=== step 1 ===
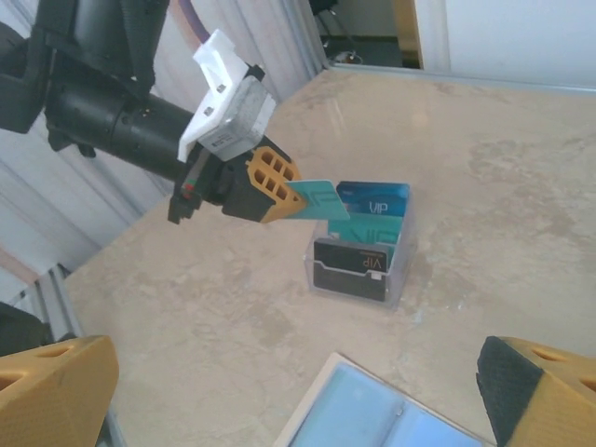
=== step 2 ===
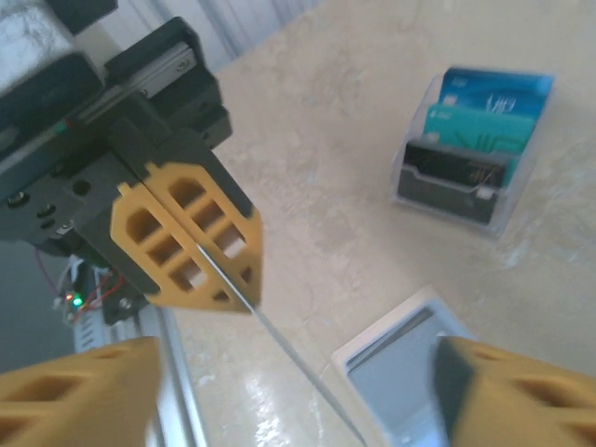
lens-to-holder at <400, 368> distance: 288 millimeters.
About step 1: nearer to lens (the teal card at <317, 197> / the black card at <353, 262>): The teal card.
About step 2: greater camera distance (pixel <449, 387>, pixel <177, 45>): Pixel <177, 45>.
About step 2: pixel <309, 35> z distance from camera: 594 millimeters.
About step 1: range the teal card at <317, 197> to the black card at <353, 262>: 123 millimeters.
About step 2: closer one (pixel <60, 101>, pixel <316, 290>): Pixel <60, 101>.
